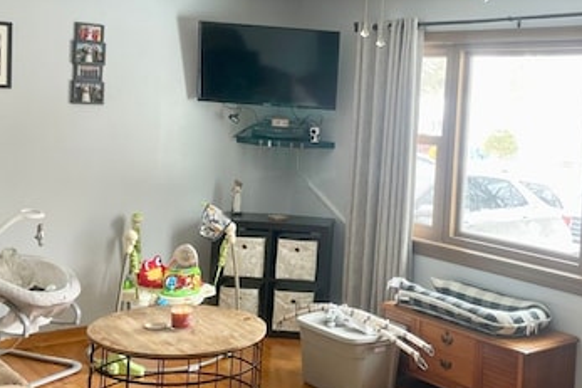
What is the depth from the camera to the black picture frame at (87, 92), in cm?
471.9
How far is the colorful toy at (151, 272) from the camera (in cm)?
412.5
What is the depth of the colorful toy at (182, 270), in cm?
403.9
